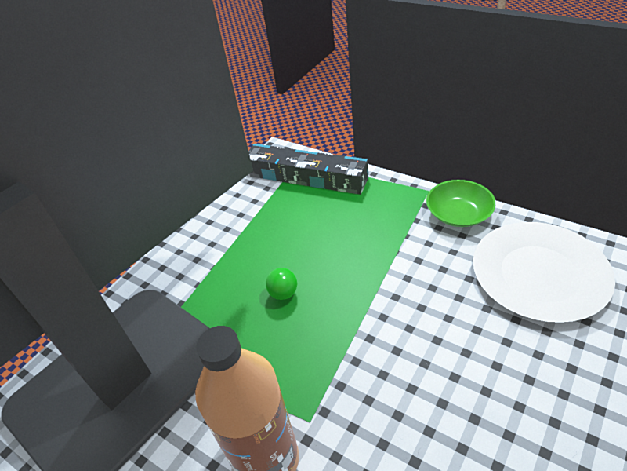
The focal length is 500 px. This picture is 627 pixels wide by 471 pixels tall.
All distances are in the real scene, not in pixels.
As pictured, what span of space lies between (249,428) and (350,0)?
2.823 feet

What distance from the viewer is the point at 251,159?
801 millimetres

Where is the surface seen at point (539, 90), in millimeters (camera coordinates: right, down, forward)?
(404, -258, 901)

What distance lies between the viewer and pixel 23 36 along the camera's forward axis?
1.185 ft

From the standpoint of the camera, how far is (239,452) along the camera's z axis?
0.415 metres

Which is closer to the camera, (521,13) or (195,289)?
(195,289)

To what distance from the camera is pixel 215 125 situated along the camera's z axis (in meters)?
0.538

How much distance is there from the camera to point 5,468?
0.526 metres

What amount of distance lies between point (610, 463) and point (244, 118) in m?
2.199

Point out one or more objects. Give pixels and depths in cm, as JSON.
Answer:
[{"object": "plate", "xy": [544, 272], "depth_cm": 62.6}, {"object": "bottle", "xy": [244, 405], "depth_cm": 37.6}, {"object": "box", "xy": [309, 168], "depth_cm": 76.9}, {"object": "bowl", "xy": [461, 202], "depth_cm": 72.9}]

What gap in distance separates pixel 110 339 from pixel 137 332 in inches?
4.49

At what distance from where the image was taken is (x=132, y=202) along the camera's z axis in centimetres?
49.3

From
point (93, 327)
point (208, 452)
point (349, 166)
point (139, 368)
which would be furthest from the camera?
point (349, 166)

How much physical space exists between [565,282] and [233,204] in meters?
0.476

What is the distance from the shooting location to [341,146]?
2.186 m

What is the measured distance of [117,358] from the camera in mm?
523

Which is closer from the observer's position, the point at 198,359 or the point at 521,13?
the point at 198,359

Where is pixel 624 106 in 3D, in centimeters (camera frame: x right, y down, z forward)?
(51.8, -21.5, 84.1)
